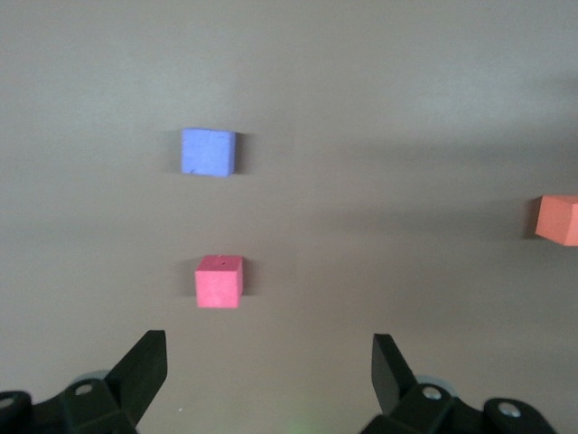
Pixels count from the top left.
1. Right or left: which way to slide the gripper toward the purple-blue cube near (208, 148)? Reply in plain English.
In this image, the purple-blue cube near (208, 148) sits on the gripper's left.
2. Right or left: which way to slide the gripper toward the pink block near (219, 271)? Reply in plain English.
In this image, the pink block near (219, 271) sits on the gripper's left.
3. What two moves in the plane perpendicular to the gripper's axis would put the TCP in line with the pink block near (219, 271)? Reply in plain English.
To line the gripper up with the pink block near (219, 271) in its own frame, it should move 94 millimetres to the left and 41 millimetres down.
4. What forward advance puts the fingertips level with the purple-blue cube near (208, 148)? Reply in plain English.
Moving straight along its axis, the tool tip reaches the level of the purple-blue cube near (208, 148) after 306 millimetres.
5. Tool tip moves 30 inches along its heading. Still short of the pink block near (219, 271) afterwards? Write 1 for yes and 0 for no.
0
